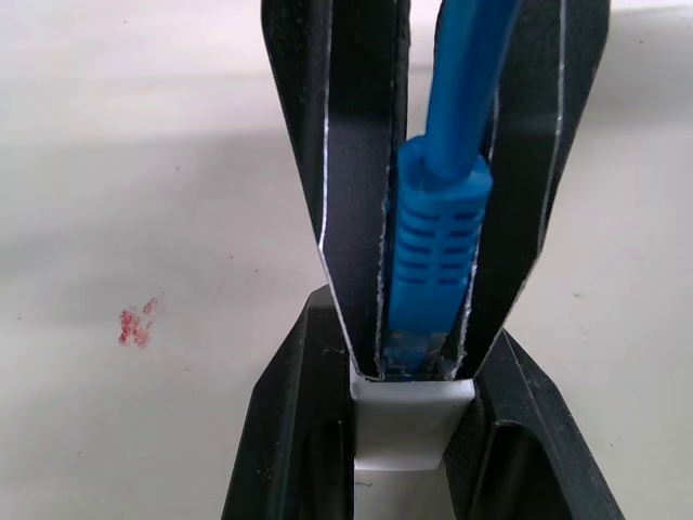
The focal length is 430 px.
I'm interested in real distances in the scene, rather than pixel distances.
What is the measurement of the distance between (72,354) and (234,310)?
41mm

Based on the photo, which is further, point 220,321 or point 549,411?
point 220,321

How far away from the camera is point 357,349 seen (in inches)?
2.40

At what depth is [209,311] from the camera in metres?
0.111

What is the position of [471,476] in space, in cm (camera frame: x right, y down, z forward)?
(1.9, 3.3, 6.6)

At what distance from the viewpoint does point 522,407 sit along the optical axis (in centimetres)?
6.1

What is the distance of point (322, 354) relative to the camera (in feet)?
0.223

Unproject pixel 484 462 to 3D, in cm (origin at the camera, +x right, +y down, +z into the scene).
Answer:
(2.0, 2.9, 6.2)

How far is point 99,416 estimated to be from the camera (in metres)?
0.096

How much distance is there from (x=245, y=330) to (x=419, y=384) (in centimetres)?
5.7

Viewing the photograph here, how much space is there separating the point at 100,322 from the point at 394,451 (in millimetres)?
83

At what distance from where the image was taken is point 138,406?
97 millimetres

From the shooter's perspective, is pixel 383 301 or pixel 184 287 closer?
pixel 383 301

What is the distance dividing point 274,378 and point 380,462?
1.07 inches

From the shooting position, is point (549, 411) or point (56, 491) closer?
point (549, 411)

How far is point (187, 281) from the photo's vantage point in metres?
0.117

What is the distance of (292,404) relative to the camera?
0.060 metres

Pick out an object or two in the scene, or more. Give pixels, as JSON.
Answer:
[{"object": "blue cable", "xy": [439, 228]}]
